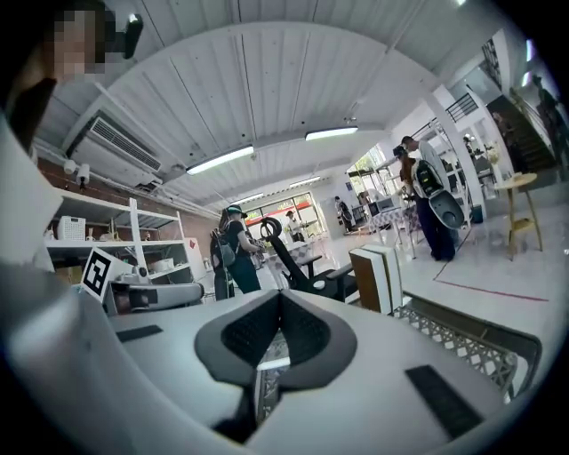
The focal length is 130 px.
Question: Estimate the distance that separates the box at pixel <378, 277> and the spot at pixel <315, 193>. Round it.
Answer: 4.4 m

Question: Estimate the distance that separates the spot at pixel <357, 241> and the spot at pixel <252, 228>. Round it.
Answer: 3.4 m

Question: Estimate the distance that separates the spot at pixel <275, 345> and the spot at pixel <329, 172>. Round it.
Answer: 4.9 m

Question: Estimate the distance that separates the spot at pixel <295, 125> and the spot at pixel <183, 271>. Round it.
Answer: 3.4 m

Question: Please determine whether the spot at pixel <329, 172> is closer to the camera than the box at pixel <378, 277>. Answer yes or no.
Answer: no

